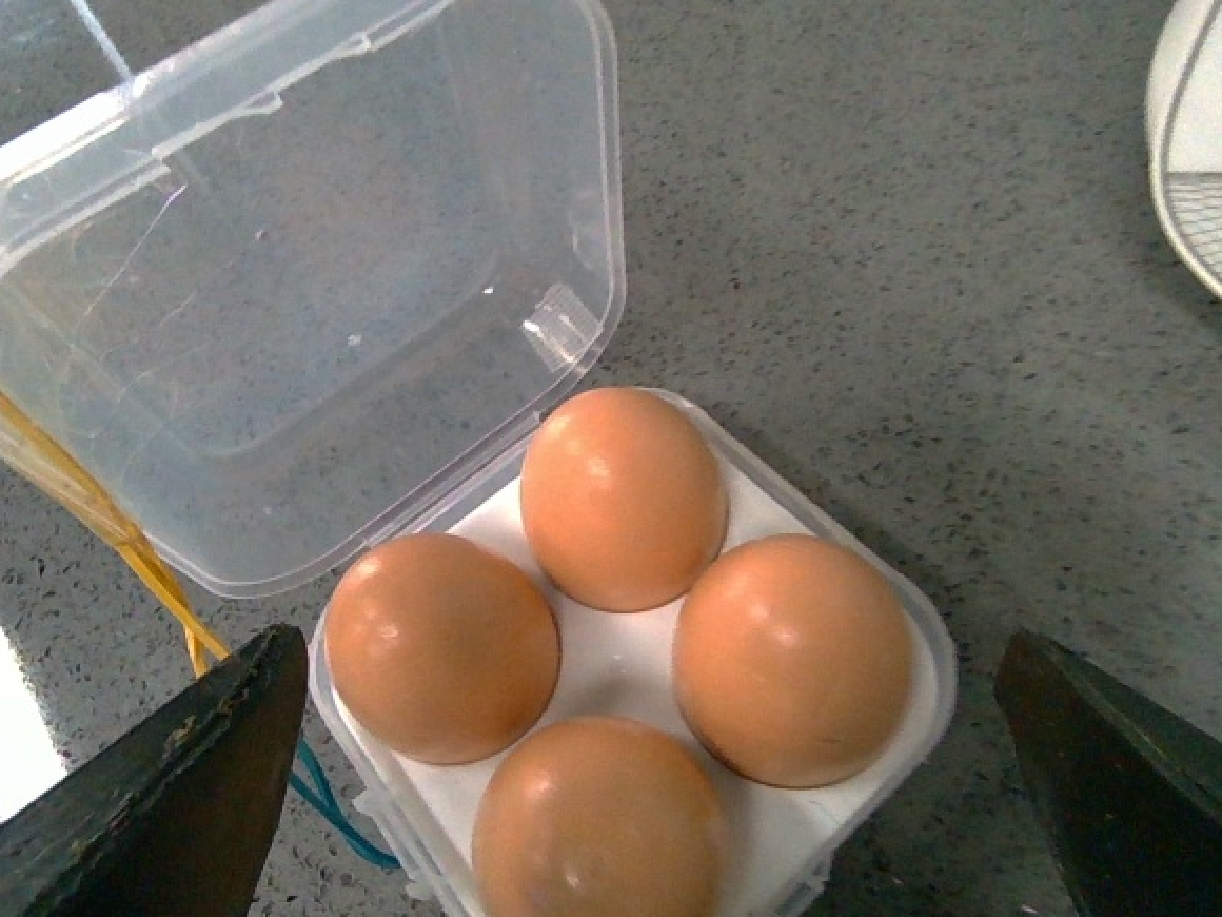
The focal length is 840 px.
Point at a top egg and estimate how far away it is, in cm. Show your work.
Location: (620, 477)
Edges: (623, 388), (623, 610)
Span in the image = 610 - 388 = 222 px
Actual span ≈ 4.3 cm
Depth = focal length · actual span / span in the image = 840 · 4.3 / 222 = 16.3 cm
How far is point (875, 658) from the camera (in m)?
0.14
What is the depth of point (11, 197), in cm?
9.4
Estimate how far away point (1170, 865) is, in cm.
7.5
